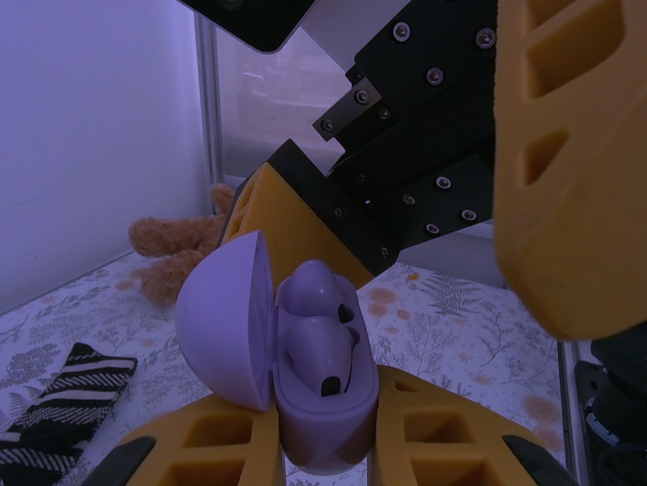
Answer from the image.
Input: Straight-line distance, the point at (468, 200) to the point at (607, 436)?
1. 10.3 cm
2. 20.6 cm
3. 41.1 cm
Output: 3.
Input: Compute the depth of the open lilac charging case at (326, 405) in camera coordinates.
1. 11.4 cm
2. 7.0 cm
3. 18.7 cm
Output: 2.
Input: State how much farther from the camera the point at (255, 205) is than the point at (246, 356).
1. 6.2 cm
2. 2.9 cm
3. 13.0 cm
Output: 1.
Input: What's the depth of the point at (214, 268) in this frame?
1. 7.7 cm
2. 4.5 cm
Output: 1.
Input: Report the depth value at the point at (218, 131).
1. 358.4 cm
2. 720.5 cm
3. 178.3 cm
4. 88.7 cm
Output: 4.
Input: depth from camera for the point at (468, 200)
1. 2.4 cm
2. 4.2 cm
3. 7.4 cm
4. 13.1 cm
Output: 4.
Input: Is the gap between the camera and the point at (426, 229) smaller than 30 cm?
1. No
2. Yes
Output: 2.
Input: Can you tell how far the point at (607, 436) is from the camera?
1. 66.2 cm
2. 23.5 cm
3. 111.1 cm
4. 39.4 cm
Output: 4.
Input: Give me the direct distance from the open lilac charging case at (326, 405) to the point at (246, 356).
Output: 1.7 cm
